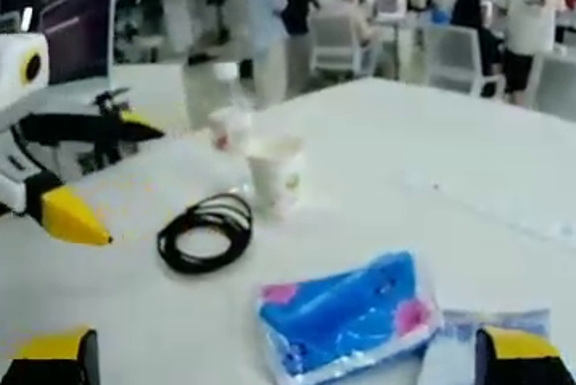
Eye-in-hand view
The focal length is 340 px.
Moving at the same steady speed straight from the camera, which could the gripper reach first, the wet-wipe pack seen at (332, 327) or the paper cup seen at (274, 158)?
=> the wet-wipe pack
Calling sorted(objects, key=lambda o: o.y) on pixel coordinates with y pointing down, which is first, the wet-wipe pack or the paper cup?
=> the paper cup
